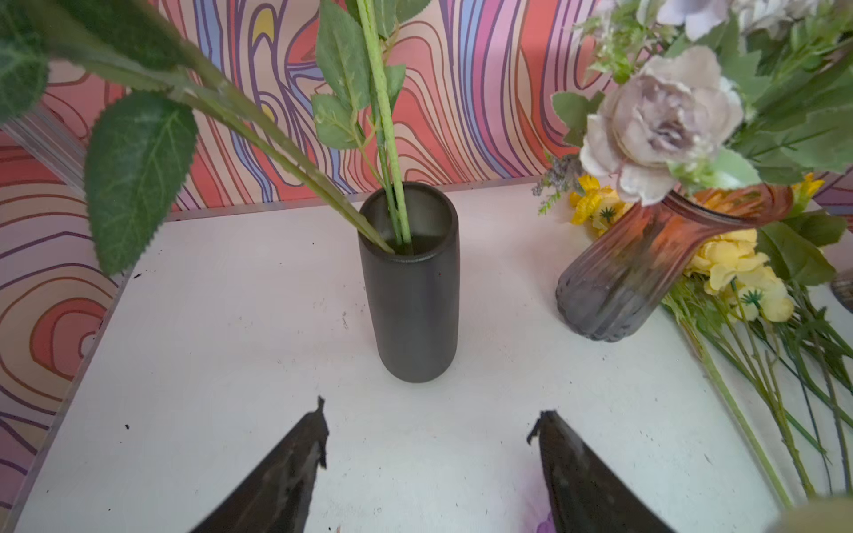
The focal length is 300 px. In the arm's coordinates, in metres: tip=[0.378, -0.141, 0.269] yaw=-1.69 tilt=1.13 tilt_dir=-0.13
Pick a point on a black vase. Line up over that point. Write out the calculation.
Black vase: pixel (410, 300)
Going straight down, the gripper lands at: (420, 483)
Error right in the picture ≈ -0.010 m
Error up in the picture ≈ 0.092 m
Picture right, in the arm's axes = (cos(yaw), sin(yaw)) = (cos(-1.69), sin(-1.69)) = (-0.119, -0.993)
Picture up, in the arm's axes = (-sin(yaw), cos(yaw)) = (0.993, -0.119)
Move = error right × picture right + error up × picture up = -0.010 × (-0.119, -0.993) + 0.092 × (0.993, -0.119) = (0.093, -0.001) m
Target = tip + move = (0.378, -0.141) + (0.093, -0.001) = (0.471, -0.142) m
Length of the move = √(0.093² + (-0.001)²) = 0.093 m
Lined up before moving (within 0.02 m)? 0.093 ≥ 0.02, so no
